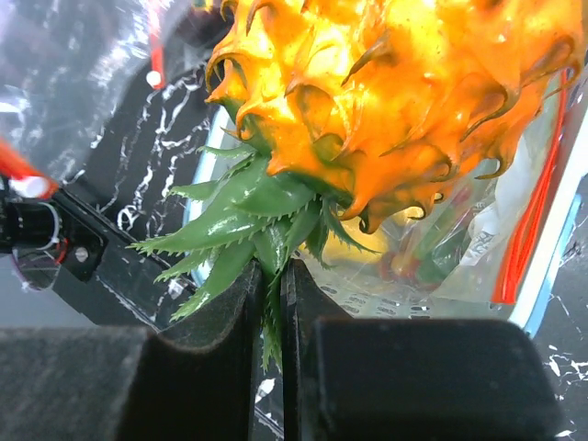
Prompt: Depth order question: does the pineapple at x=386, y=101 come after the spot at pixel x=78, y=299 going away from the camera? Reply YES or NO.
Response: NO

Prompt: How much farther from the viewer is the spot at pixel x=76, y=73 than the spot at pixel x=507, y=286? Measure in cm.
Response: 34.4 centimeters

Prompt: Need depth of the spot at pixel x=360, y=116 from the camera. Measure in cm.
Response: 10.3 centimeters

